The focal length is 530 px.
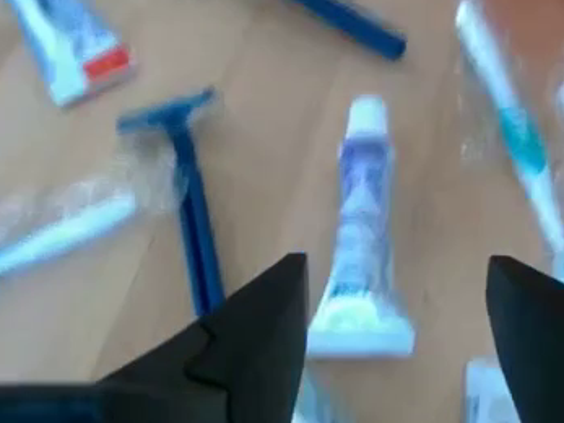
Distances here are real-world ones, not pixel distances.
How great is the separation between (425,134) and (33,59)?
0.174 meters

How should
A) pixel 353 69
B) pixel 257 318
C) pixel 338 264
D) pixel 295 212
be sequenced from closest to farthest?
pixel 257 318, pixel 338 264, pixel 295 212, pixel 353 69

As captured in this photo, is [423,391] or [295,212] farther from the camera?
[295,212]

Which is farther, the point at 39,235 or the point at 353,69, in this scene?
the point at 353,69

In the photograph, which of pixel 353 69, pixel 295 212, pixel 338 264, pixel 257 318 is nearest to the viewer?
pixel 257 318

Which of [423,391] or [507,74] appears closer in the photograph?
[423,391]

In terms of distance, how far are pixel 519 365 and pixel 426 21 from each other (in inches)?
7.57

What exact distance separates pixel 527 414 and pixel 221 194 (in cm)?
15.1

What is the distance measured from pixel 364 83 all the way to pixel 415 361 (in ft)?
0.389

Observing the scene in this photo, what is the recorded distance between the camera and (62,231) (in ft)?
0.690

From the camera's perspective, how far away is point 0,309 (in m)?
0.205

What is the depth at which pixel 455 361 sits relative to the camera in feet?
0.603

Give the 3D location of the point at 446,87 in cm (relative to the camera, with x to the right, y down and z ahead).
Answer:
(7.3, -5.5, 22.4)

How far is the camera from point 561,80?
22.1cm

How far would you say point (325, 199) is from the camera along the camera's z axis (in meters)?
0.210

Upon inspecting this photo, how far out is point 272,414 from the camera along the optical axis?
0.080 meters

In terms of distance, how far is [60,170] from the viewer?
0.224 metres

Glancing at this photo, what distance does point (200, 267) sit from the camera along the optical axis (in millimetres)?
198

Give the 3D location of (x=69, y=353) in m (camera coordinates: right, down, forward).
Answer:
(-0.073, 0.049, 0.197)

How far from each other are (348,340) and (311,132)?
9.0 cm

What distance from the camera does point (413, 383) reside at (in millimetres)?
183

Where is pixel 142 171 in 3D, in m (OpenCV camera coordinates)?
(-0.055, -0.016, 0.221)
